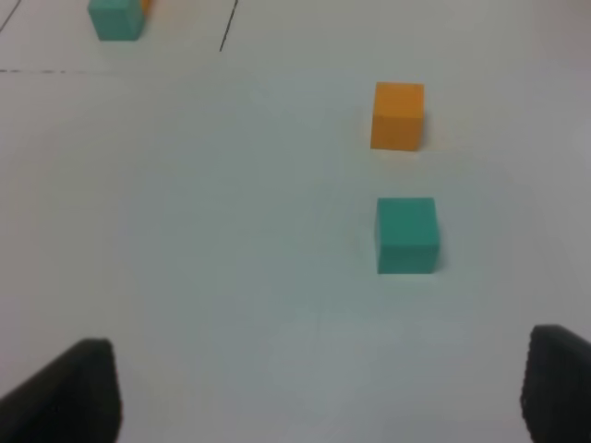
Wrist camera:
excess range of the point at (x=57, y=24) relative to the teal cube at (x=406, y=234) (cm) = 20.9
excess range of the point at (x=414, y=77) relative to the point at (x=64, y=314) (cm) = 15.6
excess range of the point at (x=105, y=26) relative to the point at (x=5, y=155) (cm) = 8.3
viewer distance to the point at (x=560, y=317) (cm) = 38.2
